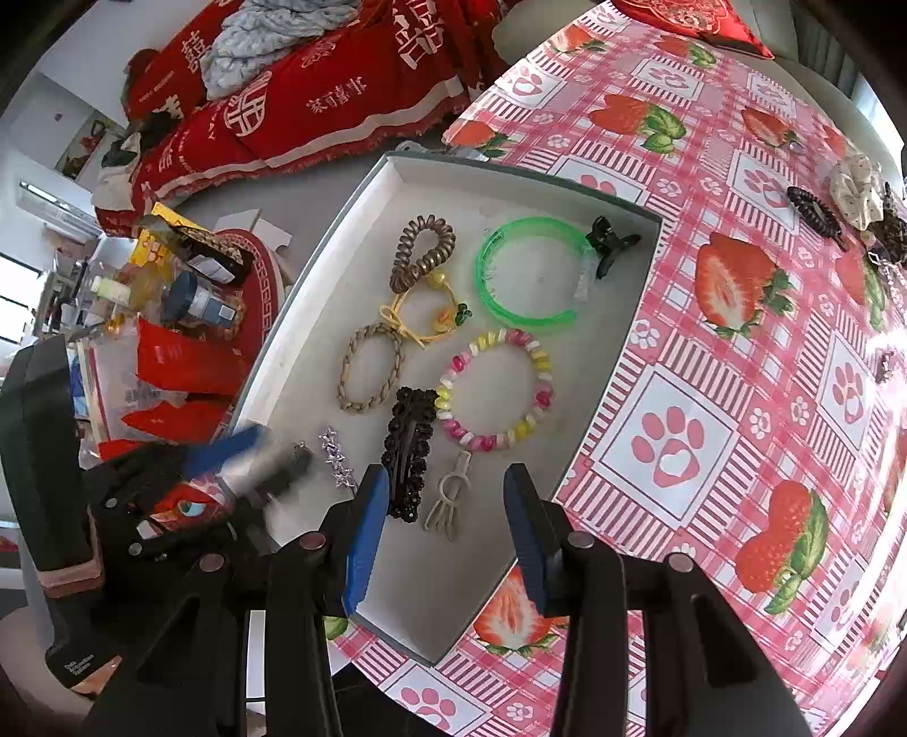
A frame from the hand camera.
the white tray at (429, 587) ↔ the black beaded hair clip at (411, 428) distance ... 10.0 cm
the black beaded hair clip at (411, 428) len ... 7.9 cm
